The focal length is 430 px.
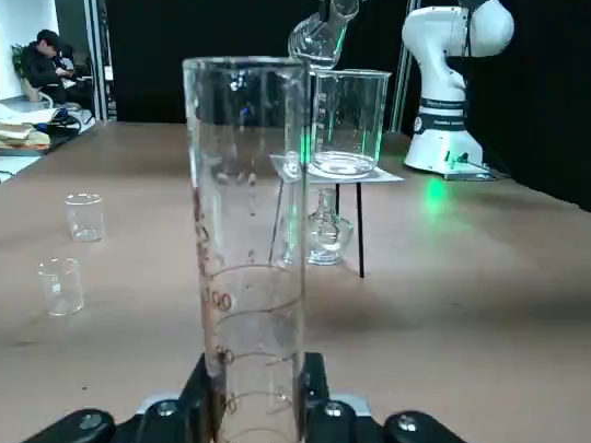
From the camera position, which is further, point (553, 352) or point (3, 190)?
point (3, 190)

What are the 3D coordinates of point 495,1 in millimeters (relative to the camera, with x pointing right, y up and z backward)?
(450, 496, -978)

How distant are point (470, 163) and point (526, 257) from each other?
1.725 feet

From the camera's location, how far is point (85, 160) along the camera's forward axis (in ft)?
3.320

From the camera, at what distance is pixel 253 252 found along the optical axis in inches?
4.33

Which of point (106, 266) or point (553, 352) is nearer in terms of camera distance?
point (553, 352)

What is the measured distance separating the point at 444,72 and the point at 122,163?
0.814 meters

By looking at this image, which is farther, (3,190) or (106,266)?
(3,190)

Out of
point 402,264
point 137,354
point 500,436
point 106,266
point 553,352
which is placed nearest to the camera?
point 500,436

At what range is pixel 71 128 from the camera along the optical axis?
1.256 meters

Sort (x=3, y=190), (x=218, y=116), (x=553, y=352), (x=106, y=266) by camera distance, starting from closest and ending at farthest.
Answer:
(x=218, y=116), (x=553, y=352), (x=106, y=266), (x=3, y=190)

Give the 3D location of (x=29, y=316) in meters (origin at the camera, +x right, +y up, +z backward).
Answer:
(-0.271, -0.097, -0.419)

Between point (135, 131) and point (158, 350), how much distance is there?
117.8 centimetres

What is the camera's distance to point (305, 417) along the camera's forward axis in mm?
112

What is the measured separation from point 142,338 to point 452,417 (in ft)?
0.931

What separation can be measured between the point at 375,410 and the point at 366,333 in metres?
0.105

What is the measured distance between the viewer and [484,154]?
3.766 feet

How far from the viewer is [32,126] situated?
106.1 centimetres

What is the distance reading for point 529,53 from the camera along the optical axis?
1.054m

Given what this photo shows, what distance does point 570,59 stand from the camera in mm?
937

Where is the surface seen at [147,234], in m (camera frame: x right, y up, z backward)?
(-0.222, -0.020, -0.628)

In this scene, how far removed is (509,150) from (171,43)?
1.155 metres

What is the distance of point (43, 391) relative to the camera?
328 millimetres
